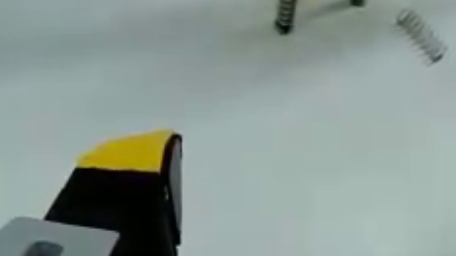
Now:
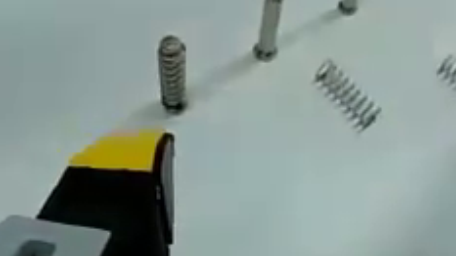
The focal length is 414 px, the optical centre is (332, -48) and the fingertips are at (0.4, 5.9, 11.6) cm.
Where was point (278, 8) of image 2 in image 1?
out of view
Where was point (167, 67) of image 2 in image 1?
out of view
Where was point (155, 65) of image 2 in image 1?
out of view
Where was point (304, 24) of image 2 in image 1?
out of view
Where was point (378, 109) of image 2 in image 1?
[445, 48]
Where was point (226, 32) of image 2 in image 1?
out of view
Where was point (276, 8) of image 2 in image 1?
out of view
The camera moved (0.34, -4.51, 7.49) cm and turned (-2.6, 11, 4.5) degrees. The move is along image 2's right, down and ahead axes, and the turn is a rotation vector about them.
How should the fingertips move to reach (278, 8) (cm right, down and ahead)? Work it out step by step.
Same point in image 1: out of view, so can't triangulate
Estimated depth ≈ 26.0 cm
Right of the camera = (x − centre x) × depth ÷ focal length = (278 − 332) × 26.0 ÷ 414 = -3.4 cm
Down from the camera = (y − centre y) × depth ÷ focal length = (8 − (-48)) × 26.0 ÷ 414 = 3.5 cm
From the fingertips = (right, down, depth) − fingertips = (-3.4, 3.5, 26.0) − (0.4, 5.9, 11.6) = (-3.8, -2.4, 14.4) cm
Would closing now pinch that exact spot? no
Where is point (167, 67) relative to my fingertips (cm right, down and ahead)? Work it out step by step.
Same point in image 1: out of view, so can't triangulate
Estimated depth ≈ 20.3 cm
Right of the camera ≈ -8.8 cm
Down from the camera ≈ 6.2 cm
From the fingertips = (right, down, depth) − fingertips = (-8.8, 6.2, 20.3) − (0.4, 5.9, 11.6) = (-9.2, 0.3, 8.7) cm
Would closing now pinch that exact spot? no
